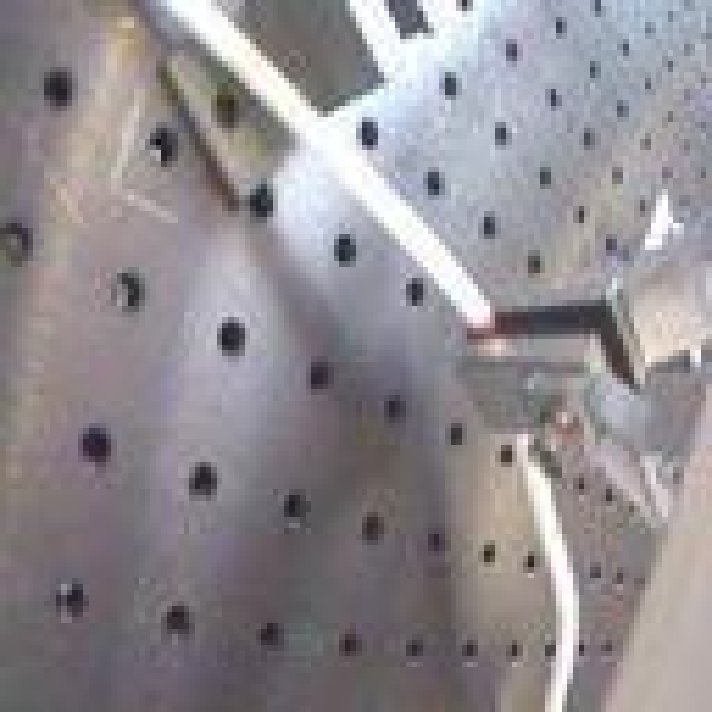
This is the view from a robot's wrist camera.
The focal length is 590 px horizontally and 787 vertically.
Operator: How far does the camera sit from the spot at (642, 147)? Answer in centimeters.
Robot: Approximately 24.3 centimeters.
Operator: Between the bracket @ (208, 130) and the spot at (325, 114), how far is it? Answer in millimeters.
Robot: Approximately 29 millimeters.
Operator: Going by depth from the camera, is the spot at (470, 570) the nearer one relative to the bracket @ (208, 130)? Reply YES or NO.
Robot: NO.
